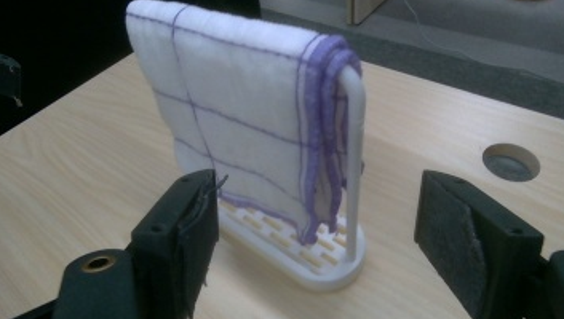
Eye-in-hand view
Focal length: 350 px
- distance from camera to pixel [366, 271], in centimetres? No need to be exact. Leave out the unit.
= 28
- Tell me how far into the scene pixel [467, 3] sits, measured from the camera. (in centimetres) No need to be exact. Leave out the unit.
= 169
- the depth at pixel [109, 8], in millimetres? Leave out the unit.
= 1149
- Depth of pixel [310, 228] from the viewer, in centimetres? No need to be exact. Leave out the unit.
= 21
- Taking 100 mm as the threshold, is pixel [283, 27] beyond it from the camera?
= Yes
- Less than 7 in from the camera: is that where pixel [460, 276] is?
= Yes
